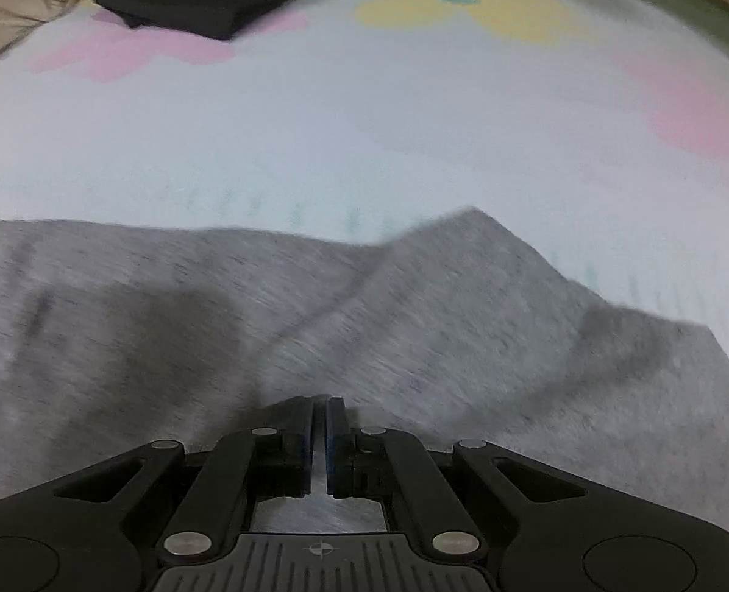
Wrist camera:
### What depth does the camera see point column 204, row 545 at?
5.7 centimetres.

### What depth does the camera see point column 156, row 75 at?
32.1 centimetres.

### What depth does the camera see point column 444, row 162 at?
26.7 centimetres.

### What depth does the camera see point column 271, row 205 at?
23.8 centimetres.

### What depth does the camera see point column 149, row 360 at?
15.6 centimetres.

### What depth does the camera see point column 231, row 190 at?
24.4 centimetres.

